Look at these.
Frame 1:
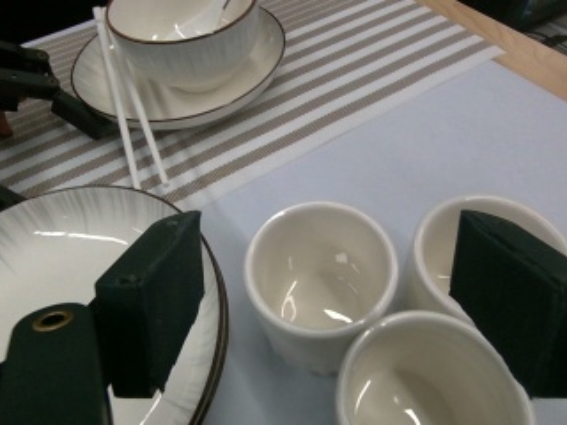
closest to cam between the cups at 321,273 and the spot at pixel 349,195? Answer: The cups at 321,273
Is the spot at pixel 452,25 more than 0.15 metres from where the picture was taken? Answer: Yes
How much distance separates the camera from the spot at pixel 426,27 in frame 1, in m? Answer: 0.369 metres
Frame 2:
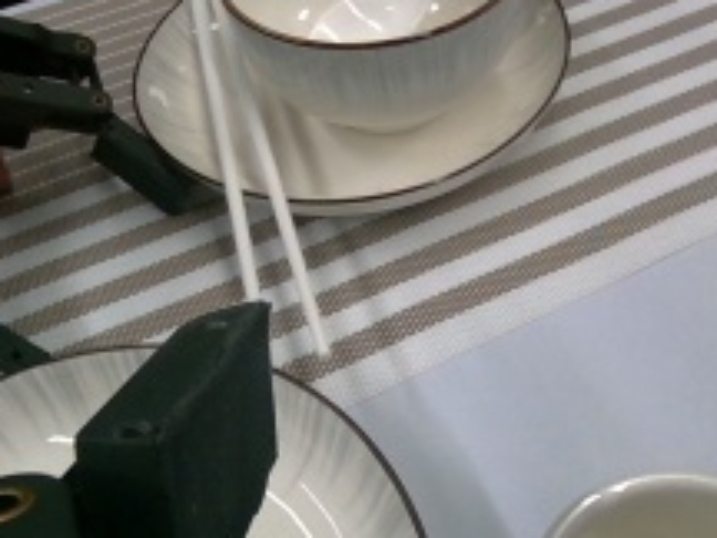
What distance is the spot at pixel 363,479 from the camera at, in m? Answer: 0.185 metres
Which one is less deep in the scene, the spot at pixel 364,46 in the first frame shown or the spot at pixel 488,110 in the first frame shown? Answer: The spot at pixel 488,110 in the first frame shown
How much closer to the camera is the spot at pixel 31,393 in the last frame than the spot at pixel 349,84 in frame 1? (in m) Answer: 0.109 metres
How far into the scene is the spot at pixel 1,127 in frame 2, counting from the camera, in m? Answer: 0.297 metres
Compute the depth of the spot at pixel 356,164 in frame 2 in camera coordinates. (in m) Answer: 0.292 metres
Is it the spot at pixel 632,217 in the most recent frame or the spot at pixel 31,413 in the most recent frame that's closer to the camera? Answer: The spot at pixel 31,413 in the most recent frame
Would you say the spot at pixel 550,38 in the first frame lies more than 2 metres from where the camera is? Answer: No
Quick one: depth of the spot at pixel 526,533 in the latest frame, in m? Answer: 0.202 metres
